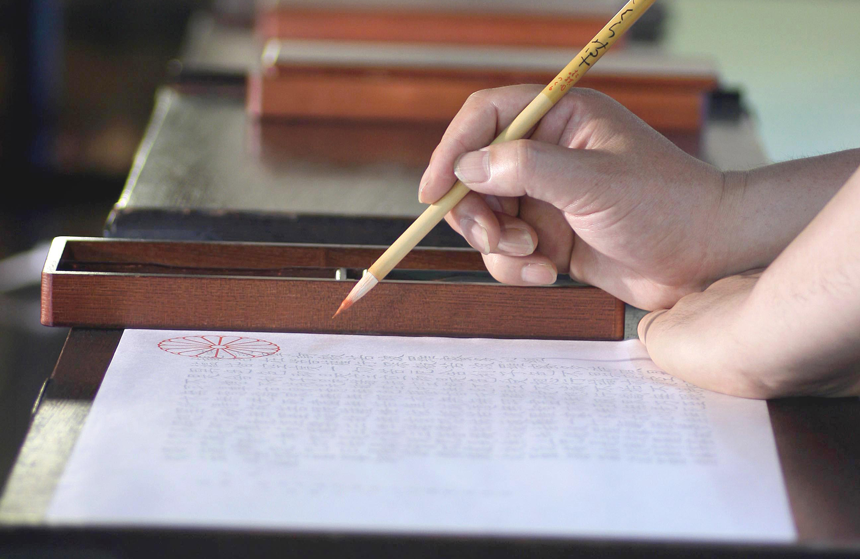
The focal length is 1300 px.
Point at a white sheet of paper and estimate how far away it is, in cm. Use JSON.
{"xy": [419, 438], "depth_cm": 52.9}
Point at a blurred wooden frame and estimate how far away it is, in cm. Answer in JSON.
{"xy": [453, 82], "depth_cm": 92.1}
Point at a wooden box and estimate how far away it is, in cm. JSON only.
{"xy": [308, 293], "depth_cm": 60.8}
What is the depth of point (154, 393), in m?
0.554
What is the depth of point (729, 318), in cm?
57.8
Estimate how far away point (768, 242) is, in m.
0.636
